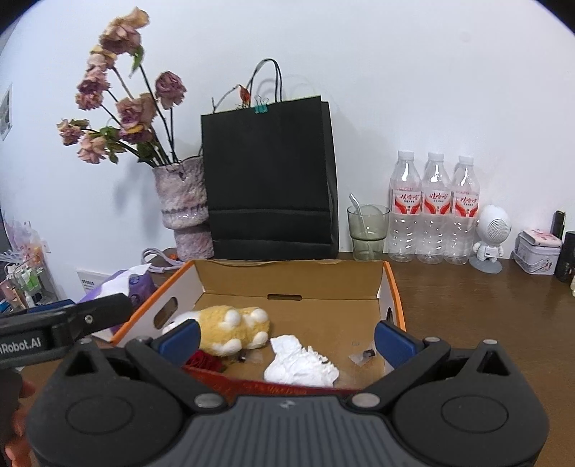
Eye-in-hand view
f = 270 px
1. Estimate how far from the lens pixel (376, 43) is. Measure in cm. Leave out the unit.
37.9
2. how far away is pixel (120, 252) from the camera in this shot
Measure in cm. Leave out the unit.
84.8
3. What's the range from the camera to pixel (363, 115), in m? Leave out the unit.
0.461
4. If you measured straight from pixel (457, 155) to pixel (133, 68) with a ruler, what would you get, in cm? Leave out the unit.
61.2
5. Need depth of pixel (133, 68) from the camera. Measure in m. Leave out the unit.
0.285
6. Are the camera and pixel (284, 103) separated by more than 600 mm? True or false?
False.
